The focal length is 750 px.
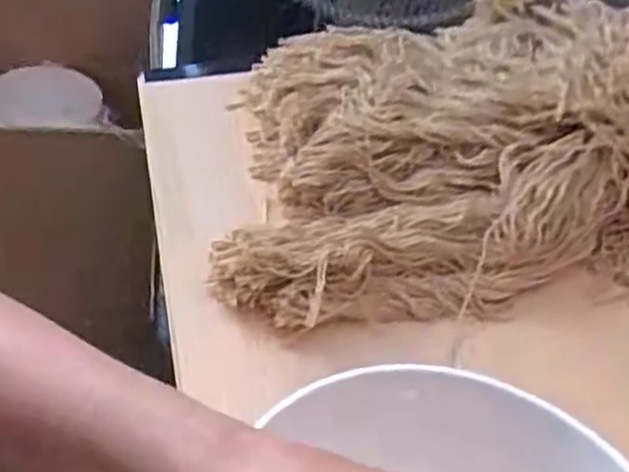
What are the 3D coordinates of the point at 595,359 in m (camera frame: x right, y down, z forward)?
(0.169, 0.080, 0.532)

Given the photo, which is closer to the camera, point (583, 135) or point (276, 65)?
point (583, 135)

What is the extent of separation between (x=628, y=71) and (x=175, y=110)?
13.19 inches

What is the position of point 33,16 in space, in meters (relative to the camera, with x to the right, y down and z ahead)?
(-0.375, -0.298, 0.973)

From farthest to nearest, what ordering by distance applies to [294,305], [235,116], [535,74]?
[235,116], [535,74], [294,305]

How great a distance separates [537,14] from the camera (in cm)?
67.9

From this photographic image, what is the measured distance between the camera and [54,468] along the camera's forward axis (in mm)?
249

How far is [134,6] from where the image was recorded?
3.430ft

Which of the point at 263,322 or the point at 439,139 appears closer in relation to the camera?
the point at 263,322

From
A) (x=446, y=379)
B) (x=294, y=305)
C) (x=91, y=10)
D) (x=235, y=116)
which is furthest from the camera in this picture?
(x=91, y=10)

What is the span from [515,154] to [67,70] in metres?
0.76

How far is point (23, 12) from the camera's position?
0.96 m

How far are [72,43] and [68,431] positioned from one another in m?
0.91

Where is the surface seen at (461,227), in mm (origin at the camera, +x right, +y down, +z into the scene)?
(90, -4, 534)

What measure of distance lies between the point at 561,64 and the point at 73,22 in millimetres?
655

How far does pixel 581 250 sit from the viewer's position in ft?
1.81

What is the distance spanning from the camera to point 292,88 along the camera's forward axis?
2.039 ft

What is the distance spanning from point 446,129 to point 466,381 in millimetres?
275

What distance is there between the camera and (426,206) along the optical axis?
0.55m

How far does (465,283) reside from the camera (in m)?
0.53

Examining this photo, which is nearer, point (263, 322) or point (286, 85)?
point (263, 322)

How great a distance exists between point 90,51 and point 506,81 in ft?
2.18

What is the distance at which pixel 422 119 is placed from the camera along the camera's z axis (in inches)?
22.15
